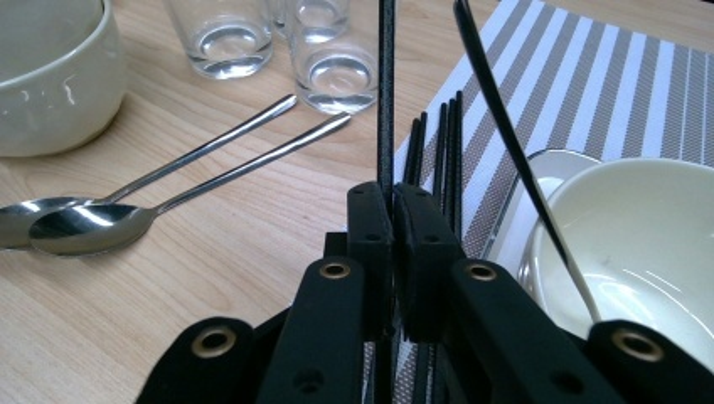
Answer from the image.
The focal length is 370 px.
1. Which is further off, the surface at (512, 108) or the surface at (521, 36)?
the surface at (521, 36)
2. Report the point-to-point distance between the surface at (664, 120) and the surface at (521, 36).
127 mm
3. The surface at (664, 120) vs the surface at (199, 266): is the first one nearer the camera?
no
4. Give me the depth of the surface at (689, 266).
161 mm
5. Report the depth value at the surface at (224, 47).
249 mm
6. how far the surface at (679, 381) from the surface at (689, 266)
152 mm
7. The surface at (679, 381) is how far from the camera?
50 mm
